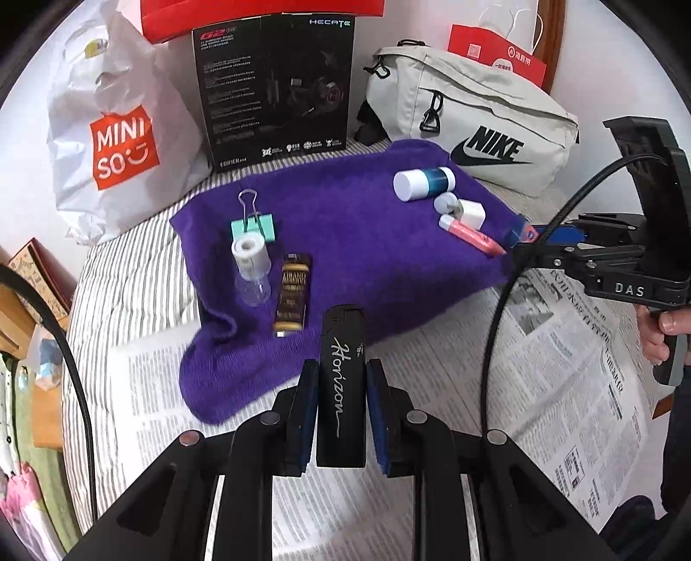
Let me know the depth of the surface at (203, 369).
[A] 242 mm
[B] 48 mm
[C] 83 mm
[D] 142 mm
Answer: D
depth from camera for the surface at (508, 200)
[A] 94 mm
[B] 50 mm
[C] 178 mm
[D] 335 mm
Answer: D
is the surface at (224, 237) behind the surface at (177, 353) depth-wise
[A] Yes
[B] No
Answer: A
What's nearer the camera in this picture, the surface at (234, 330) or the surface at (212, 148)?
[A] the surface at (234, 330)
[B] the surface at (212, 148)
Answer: A
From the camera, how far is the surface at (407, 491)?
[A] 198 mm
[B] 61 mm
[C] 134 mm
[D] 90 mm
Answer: C
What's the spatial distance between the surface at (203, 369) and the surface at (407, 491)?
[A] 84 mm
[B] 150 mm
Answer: B
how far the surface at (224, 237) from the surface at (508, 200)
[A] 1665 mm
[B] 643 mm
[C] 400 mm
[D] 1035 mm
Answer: C
